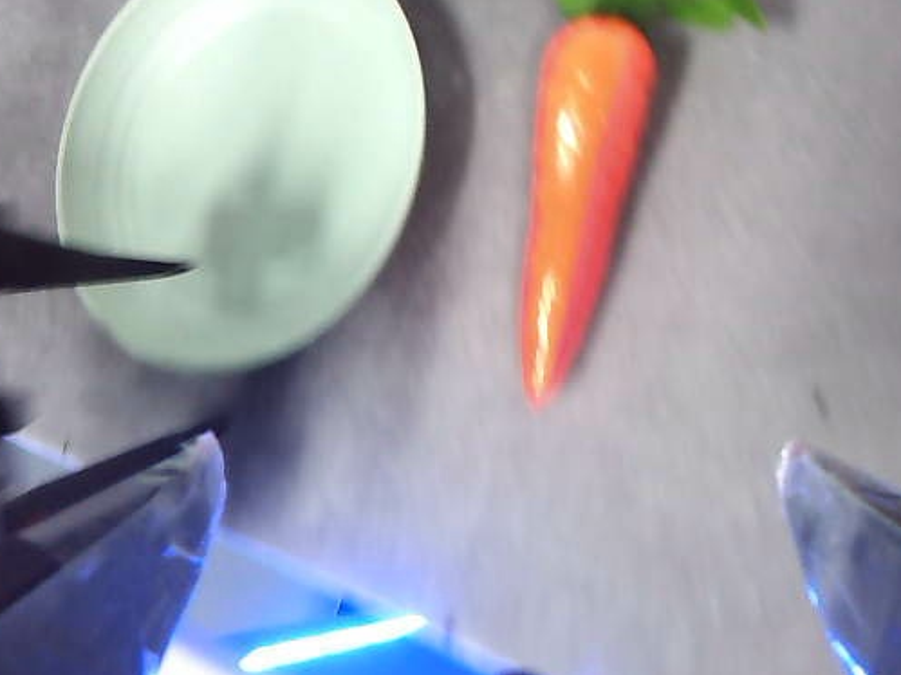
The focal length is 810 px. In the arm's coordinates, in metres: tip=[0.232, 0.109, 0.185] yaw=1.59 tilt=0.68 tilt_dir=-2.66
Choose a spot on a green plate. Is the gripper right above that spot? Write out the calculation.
Green plate: at (241, 130)
Going straight down, the gripper lands at: (671, 484)
Offset right in the picture: about -0.199 m
Offset up in the picture: about 0.166 m
Picture right, in the arm's axes = (cos(yaw), sin(yaw)) = (cos(1.59), sin(1.59)) = (-0.019, 1.000)
Picture up, in the arm's axes = (-sin(yaw), cos(yaw)) = (-1.000, -0.019)
Move = offset right * picture right + offset up * picture up = -0.199 * (-0.019, 1.000) + 0.166 * (-1.000, -0.019) = (-0.162, -0.202) m
Goal = tip + move = (0.232, 0.109) + (-0.162, -0.202) = (0.070, -0.093) m
Distance to move = sqrt((-0.162)^2 + (-0.202)^2) = 0.259 m
Lined up (within 0.02 m)? 0.259 >= 0.02, so no
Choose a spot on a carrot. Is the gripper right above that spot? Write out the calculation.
Carrot: at (578, 184)
Going straight down, the gripper lands at: (671, 484)
Offset right in the picture: about -0.024 m
Offset up in the picture: about 0.105 m
Picture right, in the arm's axes = (cos(yaw), sin(yaw)) = (cos(1.59), sin(1.59)) = (-0.019, 1.000)
Picture up, in the arm's axes = (-sin(yaw), cos(yaw)) = (-1.000, -0.019)
Move = offset right * picture right + offset up * picture up = -0.024 * (-0.019, 1.000) + 0.105 * (-1.000, -0.019) = (-0.105, -0.026) m
Goal = tip + move = (0.232, 0.109) + (-0.105, -0.026) = (0.127, 0.083) m
Distance to move = sqrt((-0.105)^2 + (-0.026)^2) = 0.108 m
Lined up (within 0.02 m)? 0.108 >= 0.02, so no
